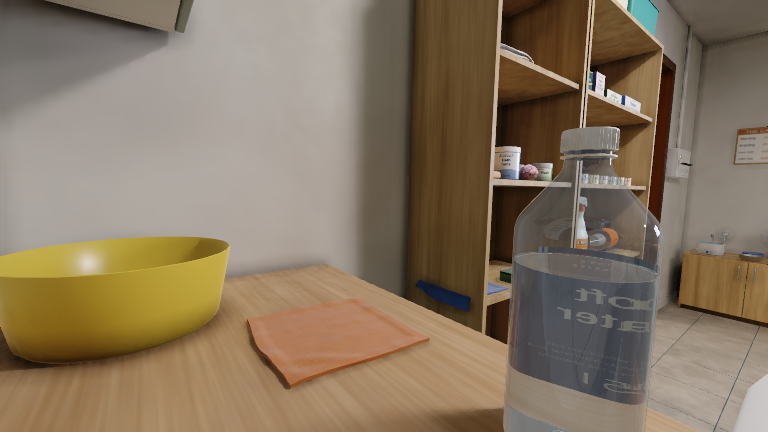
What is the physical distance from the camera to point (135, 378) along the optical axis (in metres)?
0.35

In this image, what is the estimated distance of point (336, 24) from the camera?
0.85 m

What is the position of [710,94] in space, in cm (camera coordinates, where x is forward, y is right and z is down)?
(310.1, 312.6, -116.3)

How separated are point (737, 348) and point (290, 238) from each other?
3179mm

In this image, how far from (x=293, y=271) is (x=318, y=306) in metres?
0.26

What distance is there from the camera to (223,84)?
70.2cm

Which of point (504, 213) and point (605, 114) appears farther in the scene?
point (605, 114)

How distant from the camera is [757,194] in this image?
2.89 metres

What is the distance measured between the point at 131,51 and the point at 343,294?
60.8 centimetres

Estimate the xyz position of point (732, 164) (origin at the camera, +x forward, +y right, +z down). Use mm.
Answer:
(3004, 3232, -478)

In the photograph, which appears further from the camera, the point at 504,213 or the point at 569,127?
the point at 504,213

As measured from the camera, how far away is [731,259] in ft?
8.97

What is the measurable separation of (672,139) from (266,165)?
11.401 ft

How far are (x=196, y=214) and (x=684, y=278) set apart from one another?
3.92 metres

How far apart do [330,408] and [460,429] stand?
123mm

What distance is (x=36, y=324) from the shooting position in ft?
1.18

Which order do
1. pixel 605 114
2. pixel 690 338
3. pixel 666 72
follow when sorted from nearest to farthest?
pixel 605 114 < pixel 690 338 < pixel 666 72

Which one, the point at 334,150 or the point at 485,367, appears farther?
the point at 334,150

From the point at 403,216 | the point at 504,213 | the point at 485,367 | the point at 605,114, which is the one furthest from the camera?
the point at 605,114

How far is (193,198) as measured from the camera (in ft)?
2.25

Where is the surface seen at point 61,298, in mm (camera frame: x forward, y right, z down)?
(355, -353, 90)

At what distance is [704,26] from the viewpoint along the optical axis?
2756 mm

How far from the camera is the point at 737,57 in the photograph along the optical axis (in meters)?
2.95
